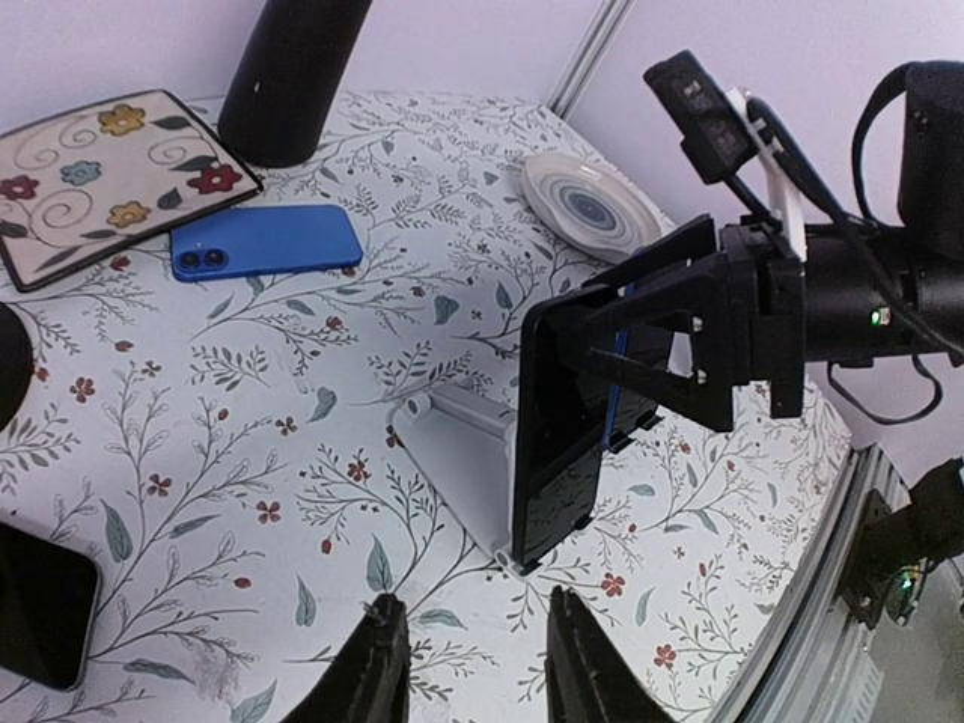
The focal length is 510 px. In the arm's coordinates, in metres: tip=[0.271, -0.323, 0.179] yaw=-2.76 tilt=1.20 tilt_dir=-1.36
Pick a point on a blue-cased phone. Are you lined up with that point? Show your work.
Blue-cased phone: at (262, 240)
Where the gripper would land if lowered vertically: (340, 672)
Offset right in the picture ≈ -0.106 m
Offset up in the picture ≈ 0.276 m
Picture right, in the arm's axes = (cos(yaw), sin(yaw)) = (cos(-2.76), sin(-2.76)) = (-0.928, -0.372)
Picture up, in the arm's axes = (-sin(yaw), cos(yaw)) = (0.372, -0.928)
Move = offset right * picture right + offset up * picture up = -0.106 * (-0.928, -0.372) + 0.276 * (0.372, -0.928) = (0.201, -0.217) m
Target = tip + move = (0.271, -0.323) + (0.201, -0.217) = (0.472, -0.540) m
Distance to move = sqrt(0.201^2 + (-0.217)^2) = 0.296 m
Lined up (within 0.02 m)? 0.296 >= 0.02, so no
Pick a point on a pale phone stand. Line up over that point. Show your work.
Pale phone stand: at (457, 433)
Where the gripper would land if lowered vertically: (340, 672)
Offset right in the picture ≈ 0.053 m
Offset up in the picture ≈ 0.149 m
Picture right, in the arm's axes = (cos(yaw), sin(yaw)) = (cos(-2.76), sin(-2.76)) = (-0.928, -0.372)
Picture up, in the arm's axes = (-sin(yaw), cos(yaw)) = (0.372, -0.928)
Move = offset right * picture right + offset up * picture up = 0.053 * (-0.928, -0.372) + 0.149 * (0.372, -0.928) = (0.006, -0.158) m
Target = tip + move = (0.271, -0.323) + (0.006, -0.158) = (0.277, -0.481) m
Distance to move = sqrt(0.006^2 + (-0.158)^2) = 0.158 m
Lined up before moving (within 0.02 m)? 0.158 >= 0.02, so no
